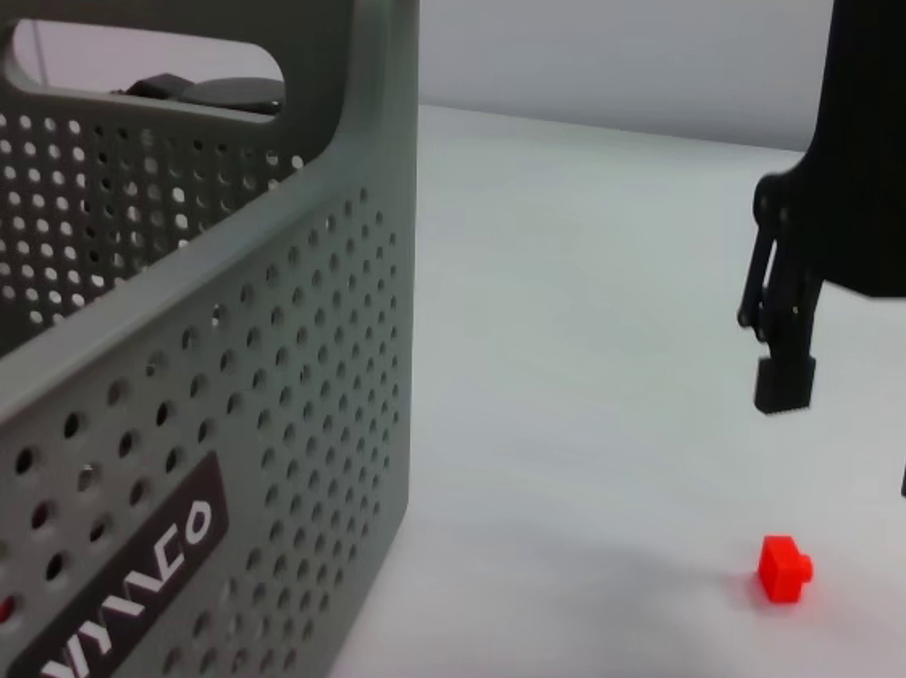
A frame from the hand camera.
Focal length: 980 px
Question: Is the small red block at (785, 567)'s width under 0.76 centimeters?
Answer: No

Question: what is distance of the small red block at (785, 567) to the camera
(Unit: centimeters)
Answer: 32 centimeters

